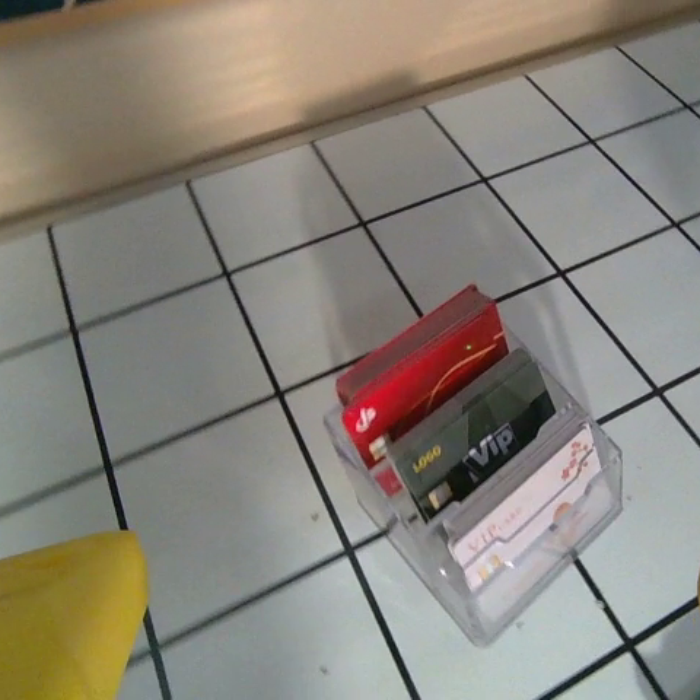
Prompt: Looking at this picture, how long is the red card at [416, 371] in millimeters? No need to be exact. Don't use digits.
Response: Ninety-three millimetres.

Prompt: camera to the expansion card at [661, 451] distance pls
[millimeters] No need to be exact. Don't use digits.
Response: Can't see any expansion card.

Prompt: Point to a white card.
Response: [527, 503]

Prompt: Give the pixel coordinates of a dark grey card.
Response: [483, 430]

